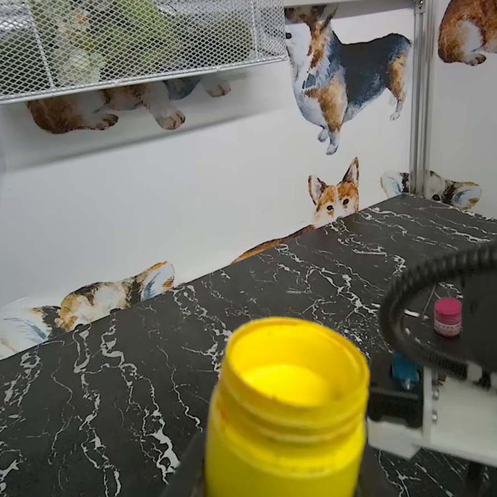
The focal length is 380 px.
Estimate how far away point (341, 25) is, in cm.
74.9
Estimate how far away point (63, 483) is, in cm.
37.0
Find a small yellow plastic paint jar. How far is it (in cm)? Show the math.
Position in the image: (285, 439)
Edge pixels: (207, 431), (363, 451)
Apparent size = sqrt((363 - 207)^2 + (451 - 431)^2) = 157 px
True size ≈ 3.0 cm
Depth = focal length * true size / apparent size = 380 * 3.0 / 157 = 7.3 cm
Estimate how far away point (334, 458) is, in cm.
6.9
